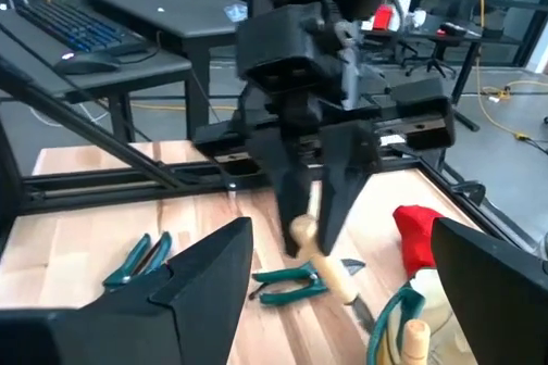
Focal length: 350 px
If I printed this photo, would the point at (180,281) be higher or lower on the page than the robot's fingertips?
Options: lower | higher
lower
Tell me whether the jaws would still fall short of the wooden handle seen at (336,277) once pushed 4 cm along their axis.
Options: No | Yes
Yes
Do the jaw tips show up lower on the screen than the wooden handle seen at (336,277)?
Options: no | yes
no
